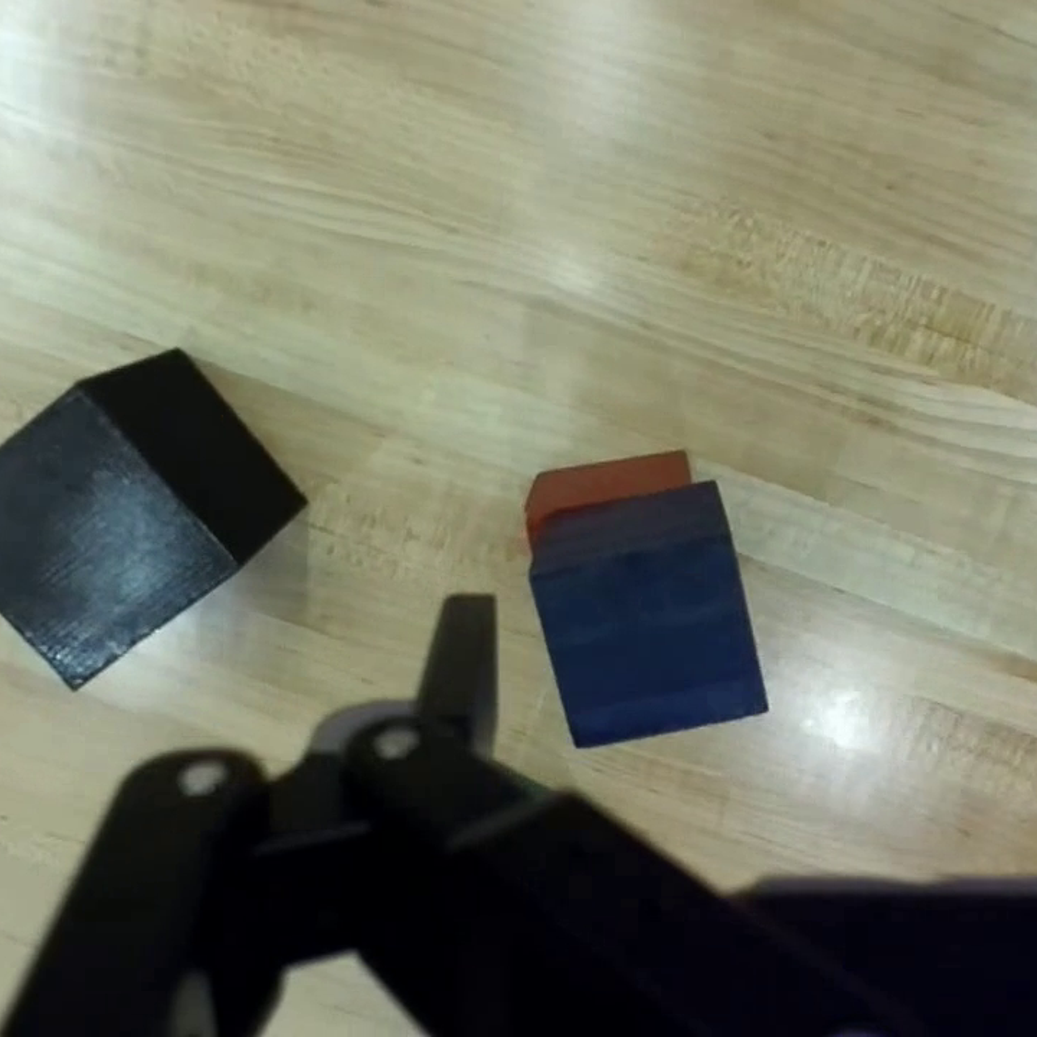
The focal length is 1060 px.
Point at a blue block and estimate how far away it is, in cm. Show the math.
Pixel: (654, 634)
Edge pixels: (545, 639), (744, 595)
Apparent span = √((744 - 545)² + (639 - 595)²) = 204 px
Real span ≈ 5.0 cm
Depth = focal length · real span / apparent span = 1060 · 5.0 / 204 = 26.0 cm
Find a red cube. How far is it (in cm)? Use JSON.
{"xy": [614, 480], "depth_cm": 33.2}
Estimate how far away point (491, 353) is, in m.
0.35
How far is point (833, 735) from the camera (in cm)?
38.2
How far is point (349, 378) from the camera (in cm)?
35.5
